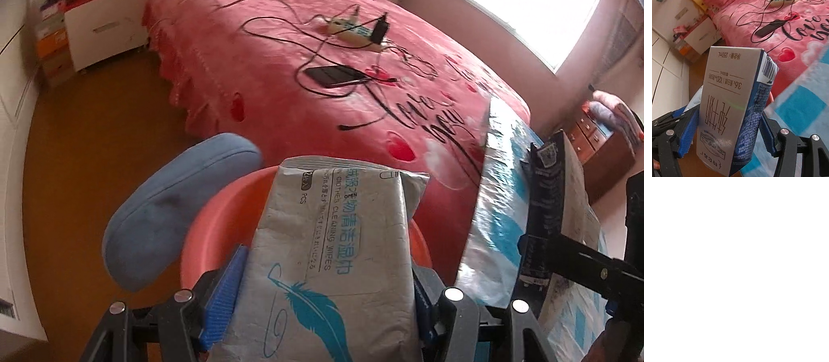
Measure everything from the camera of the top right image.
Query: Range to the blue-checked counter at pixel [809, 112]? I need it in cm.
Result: about 12.4 cm
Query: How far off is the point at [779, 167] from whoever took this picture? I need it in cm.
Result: about 4.8 cm
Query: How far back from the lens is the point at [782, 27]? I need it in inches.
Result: about 15.1 in
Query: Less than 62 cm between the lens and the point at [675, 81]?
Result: no
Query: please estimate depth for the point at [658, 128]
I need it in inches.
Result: about 4.9 in
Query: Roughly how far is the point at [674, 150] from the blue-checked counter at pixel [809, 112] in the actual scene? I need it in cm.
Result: about 15.0 cm
